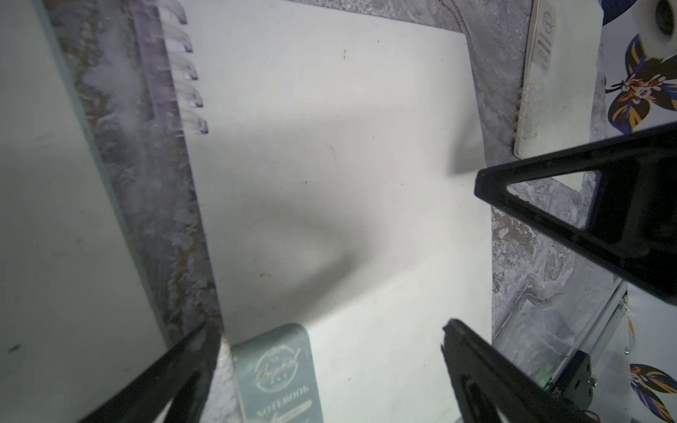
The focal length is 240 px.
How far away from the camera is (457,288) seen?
0.584ft

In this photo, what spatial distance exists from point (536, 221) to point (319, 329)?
0.136 m

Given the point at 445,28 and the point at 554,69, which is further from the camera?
the point at 554,69

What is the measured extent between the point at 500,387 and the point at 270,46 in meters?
0.145

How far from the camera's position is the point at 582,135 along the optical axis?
0.914 feet

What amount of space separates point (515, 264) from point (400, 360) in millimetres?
148

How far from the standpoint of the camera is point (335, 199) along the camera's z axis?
0.125 metres

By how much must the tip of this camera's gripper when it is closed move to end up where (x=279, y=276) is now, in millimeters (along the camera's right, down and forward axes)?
(-27, -16, 20)

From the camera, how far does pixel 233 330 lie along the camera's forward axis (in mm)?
106

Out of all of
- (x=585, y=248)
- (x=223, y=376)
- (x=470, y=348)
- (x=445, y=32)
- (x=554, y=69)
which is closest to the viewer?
(x=470, y=348)

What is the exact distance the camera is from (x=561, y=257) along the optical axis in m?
0.269

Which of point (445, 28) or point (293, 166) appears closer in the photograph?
point (293, 166)

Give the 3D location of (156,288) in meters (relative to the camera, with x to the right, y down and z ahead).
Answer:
(-0.069, 0.032, 0.091)

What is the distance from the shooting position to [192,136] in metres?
0.095

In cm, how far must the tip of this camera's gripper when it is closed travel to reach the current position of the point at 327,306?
3.3

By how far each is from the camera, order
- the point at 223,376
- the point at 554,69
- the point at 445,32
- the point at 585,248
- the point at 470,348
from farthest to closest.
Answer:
1. the point at 554,69
2. the point at 445,32
3. the point at 585,248
4. the point at 223,376
5. the point at 470,348

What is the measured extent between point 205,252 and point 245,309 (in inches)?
1.20

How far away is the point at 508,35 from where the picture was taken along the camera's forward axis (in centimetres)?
20.5

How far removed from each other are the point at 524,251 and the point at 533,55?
17.4 cm

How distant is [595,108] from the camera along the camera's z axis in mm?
310

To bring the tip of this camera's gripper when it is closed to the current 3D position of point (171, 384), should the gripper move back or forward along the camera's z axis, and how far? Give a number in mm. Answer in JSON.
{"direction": "back", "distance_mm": 30}

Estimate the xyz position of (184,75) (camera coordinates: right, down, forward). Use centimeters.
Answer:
(-5.8, -4.6, 9.3)

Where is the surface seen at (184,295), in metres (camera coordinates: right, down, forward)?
(-0.061, 0.036, 0.096)

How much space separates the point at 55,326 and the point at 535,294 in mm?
345

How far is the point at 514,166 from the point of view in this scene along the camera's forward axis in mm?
139

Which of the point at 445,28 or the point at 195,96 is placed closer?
the point at 195,96

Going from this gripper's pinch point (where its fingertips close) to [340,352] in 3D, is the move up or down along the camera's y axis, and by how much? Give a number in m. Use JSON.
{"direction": "down", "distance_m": 0.029}
